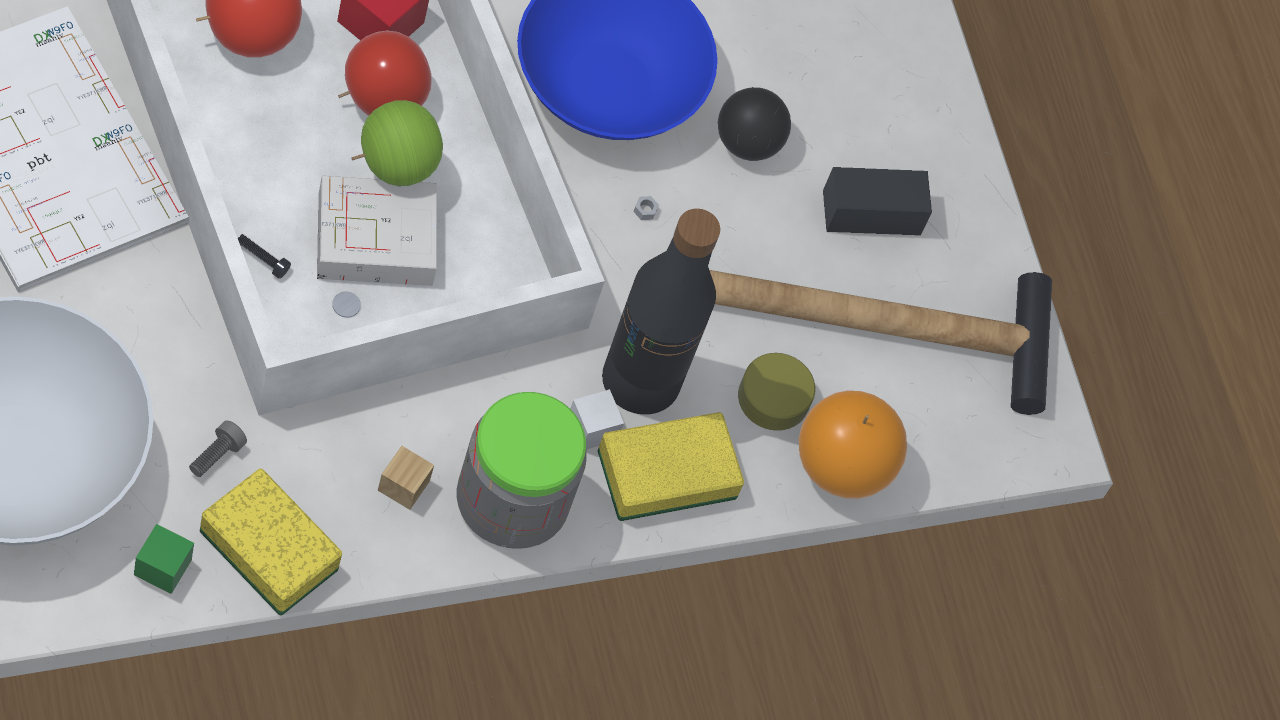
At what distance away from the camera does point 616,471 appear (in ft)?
8.466

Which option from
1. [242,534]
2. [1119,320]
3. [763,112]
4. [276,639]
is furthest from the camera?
[1119,320]

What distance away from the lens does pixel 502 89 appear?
2.671 meters

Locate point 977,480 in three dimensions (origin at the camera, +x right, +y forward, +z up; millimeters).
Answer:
(253, 2661, -90)

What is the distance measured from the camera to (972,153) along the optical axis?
110.03 inches

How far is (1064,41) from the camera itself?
3985mm

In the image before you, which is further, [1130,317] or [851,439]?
[1130,317]

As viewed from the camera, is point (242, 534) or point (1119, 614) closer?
point (242, 534)

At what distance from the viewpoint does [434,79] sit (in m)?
2.737

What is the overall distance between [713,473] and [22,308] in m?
0.512

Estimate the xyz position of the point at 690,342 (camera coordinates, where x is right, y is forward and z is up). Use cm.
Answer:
(3.6, 254.7, 1.3)

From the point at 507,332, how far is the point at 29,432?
1.164 ft

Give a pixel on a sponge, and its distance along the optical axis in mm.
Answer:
(270, 541), 2505 mm

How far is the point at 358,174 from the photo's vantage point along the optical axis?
2687mm

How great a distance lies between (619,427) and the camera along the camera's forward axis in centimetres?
260.3

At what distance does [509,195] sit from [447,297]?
103 millimetres

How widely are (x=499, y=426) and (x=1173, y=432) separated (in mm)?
1440

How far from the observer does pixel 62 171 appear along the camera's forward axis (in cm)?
263.7
